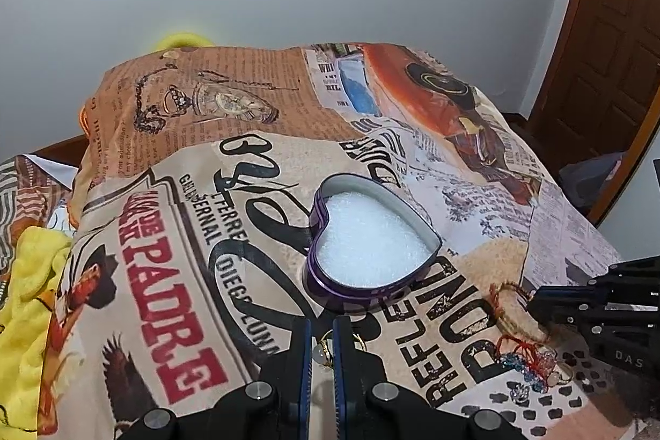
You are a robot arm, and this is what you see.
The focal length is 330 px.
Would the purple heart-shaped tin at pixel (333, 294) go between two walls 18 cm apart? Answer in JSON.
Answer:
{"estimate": true}
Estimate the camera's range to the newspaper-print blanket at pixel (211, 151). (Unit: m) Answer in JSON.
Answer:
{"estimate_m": 0.347}
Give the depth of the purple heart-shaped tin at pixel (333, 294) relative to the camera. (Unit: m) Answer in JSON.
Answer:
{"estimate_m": 0.210}
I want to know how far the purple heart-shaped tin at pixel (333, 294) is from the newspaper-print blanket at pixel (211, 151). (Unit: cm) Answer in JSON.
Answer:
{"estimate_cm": 23.5}
